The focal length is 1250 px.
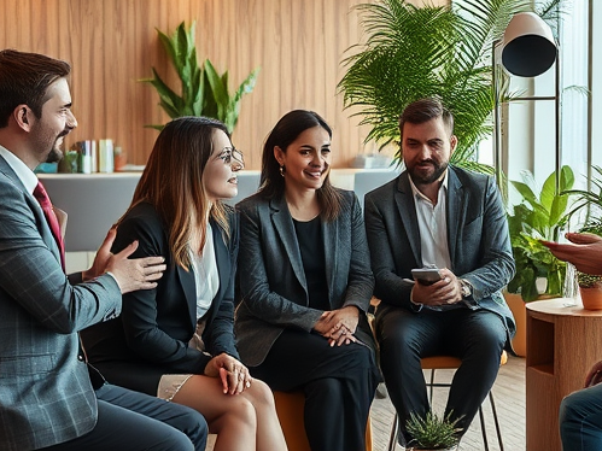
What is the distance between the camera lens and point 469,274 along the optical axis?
4.17 m

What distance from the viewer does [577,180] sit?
798cm

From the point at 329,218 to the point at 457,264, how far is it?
0.55 m

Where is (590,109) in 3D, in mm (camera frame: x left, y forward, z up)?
(-1785, 7603, 721)

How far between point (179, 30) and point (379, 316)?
5554 millimetres

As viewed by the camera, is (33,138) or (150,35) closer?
(33,138)

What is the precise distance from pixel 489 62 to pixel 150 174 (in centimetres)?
429

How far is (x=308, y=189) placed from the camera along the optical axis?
405cm

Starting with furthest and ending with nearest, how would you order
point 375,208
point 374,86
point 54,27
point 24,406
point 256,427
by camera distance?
point 54,27 → point 374,86 → point 375,208 → point 256,427 → point 24,406

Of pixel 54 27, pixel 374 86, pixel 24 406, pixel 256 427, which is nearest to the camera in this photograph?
pixel 24 406

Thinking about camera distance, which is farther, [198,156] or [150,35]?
[150,35]

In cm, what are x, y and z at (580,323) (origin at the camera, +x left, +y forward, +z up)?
(-98, 431, -34)

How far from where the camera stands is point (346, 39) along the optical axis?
385 inches

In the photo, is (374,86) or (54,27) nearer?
(374,86)

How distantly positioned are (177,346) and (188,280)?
7.6 inches

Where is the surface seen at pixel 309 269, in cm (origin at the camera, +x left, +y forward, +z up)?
(-3, 405, -14)

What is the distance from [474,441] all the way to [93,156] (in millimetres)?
4740

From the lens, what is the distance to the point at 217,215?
12.4 ft

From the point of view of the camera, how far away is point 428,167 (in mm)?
4242

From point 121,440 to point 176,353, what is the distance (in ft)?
1.73

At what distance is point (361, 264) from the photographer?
4.13 meters

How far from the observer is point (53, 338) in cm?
300

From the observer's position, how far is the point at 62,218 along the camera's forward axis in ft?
23.2
